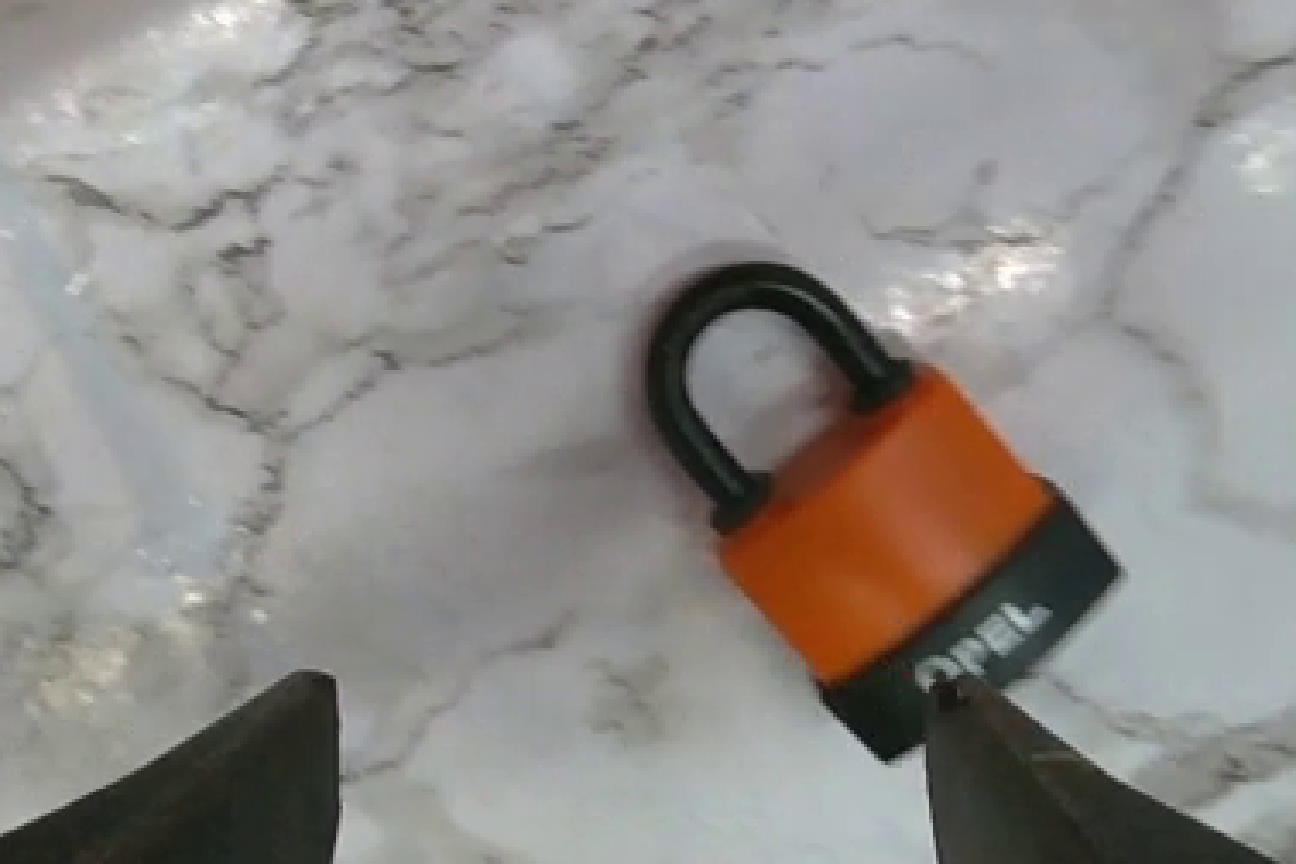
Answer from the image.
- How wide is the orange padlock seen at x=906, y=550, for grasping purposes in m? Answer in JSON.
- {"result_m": 0.041}
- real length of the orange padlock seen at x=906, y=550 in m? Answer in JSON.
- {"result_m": 0.071}
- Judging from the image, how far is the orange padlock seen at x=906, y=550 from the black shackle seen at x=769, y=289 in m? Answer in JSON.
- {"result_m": 0.041}
